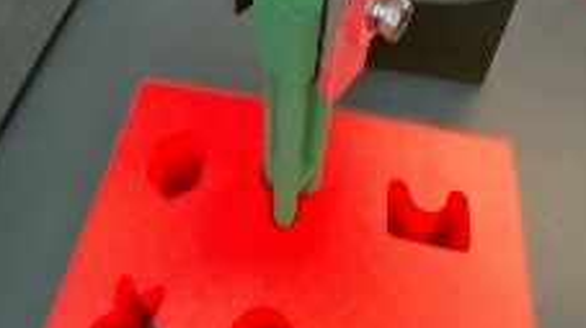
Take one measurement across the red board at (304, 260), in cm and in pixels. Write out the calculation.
Actual size ≈ 22.9 cm
Endpoints: (73, 260), (525, 260)
Size in the image = 525 - 73 = 452 px
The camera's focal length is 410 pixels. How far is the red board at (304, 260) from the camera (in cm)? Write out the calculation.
Distance from the camera = focal length × actual size / size in the image = 410 × 22.9 / 452 = 20.8 cm
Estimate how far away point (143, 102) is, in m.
0.260
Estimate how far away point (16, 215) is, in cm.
28.9
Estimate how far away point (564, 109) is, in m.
0.293
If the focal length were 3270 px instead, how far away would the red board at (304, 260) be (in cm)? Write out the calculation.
Distance from the camera = focal length × actual size / size in the image = 3270 × 22.9 / 452 = 165.7 cm
